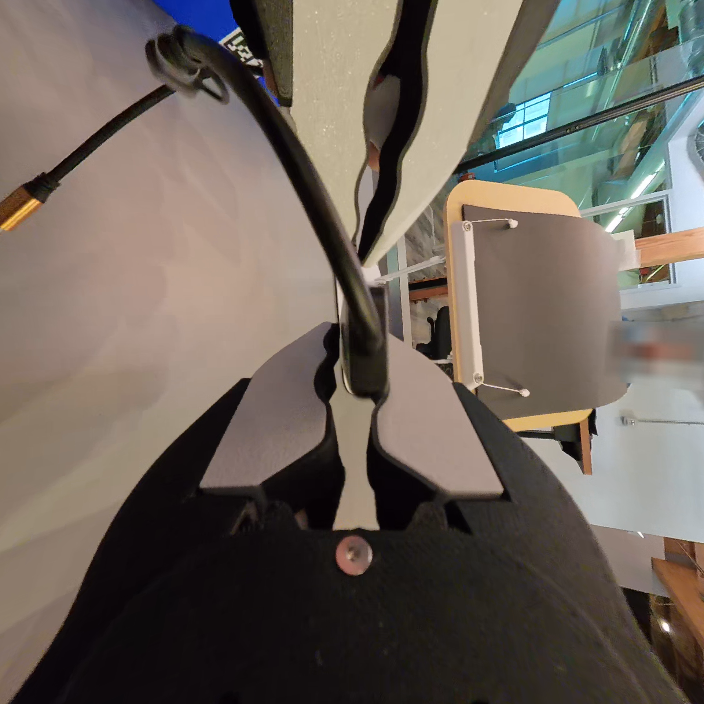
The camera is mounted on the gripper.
### depth from camera for pixel (623, 54)
Use a full sentence.
The camera's distance to pixel (623, 54) comes out to 4.052 meters.

### If you measured straight from pixel (462, 21) to pixel (623, 54) with a ruler, what would you get? Use a full sentence.
A straight line from pixel (462, 21) to pixel (623, 54) would be 6.733 meters long.

### Between pixel (20, 10) and pixel (462, 21), which is nearer the lens? Use a full sentence.
In the depth comparison of pixel (462, 21) and pixel (20, 10), the closer one is pixel (462, 21).

### Checking: how far is pixel (488, 428) from my camera right now? Use a full sentence.
The range from the camera to pixel (488, 428) is 0.078 meters.

### What's the z-distance of pixel (646, 460) from the camera? Use a full sentence.
The camera's distance to pixel (646, 460) comes out to 3.562 meters.

### closer one? pixel (464, 409) / pixel (702, 604)
Use a full sentence.
Between pixel (702, 604) and pixel (464, 409), the nearer to the camera turns out to be pixel (464, 409).

### Pixel (20, 10) to pixel (646, 460), how far? Use a full sentence.
As the crow flies, pixel (20, 10) to pixel (646, 460) is 5.264 meters.

